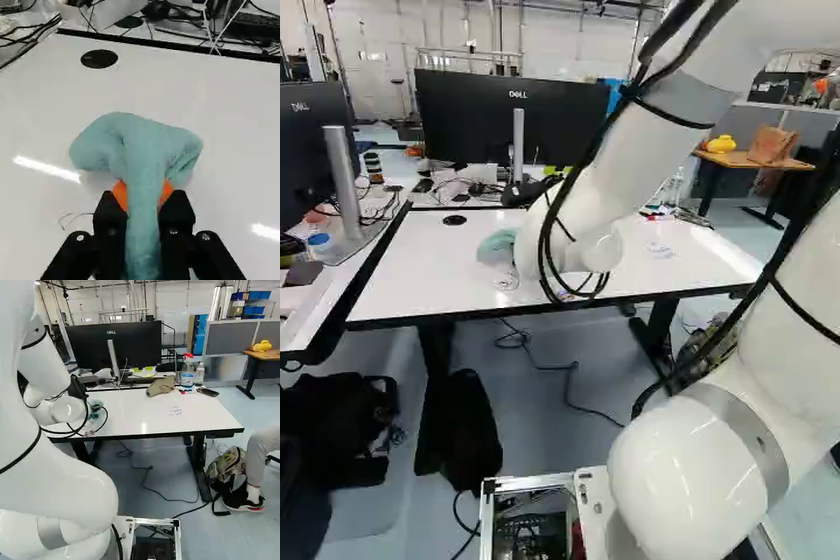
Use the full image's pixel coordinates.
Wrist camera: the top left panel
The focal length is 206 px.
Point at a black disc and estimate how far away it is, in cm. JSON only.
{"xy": [99, 58], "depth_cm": 49.0}
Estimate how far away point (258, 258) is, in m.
0.23
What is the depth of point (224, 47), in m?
0.52
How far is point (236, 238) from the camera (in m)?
0.24
